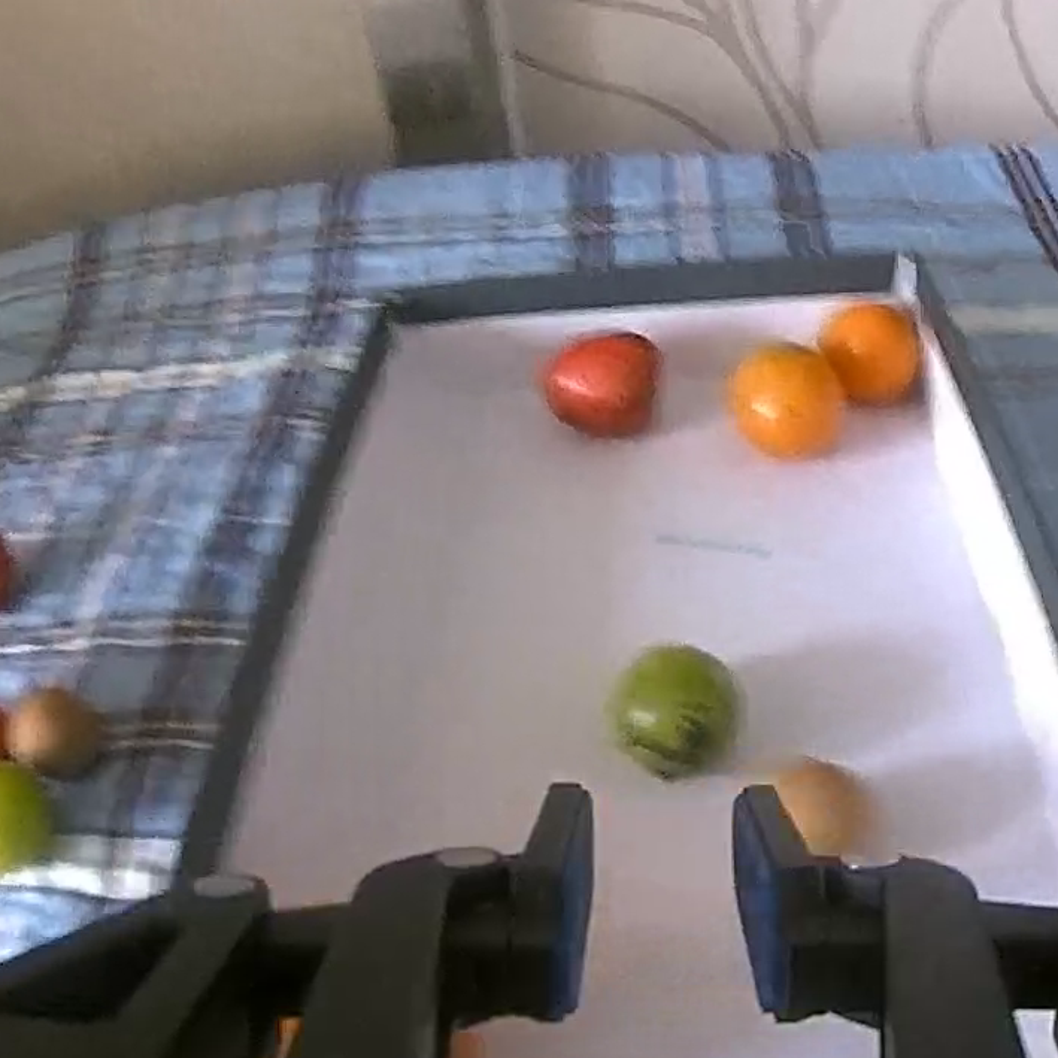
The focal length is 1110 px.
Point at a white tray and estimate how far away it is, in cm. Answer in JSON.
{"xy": [499, 557], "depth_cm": 30.1}
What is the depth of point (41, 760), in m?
0.247
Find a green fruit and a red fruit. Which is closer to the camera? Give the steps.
Green fruit: at (673, 705), depth: about 22.4 cm
Red fruit: at (599, 381), depth: about 32.1 cm
Depths: 22.4 < 32.1
Answer: green fruit
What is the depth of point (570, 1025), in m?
0.197
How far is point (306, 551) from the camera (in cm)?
26.5
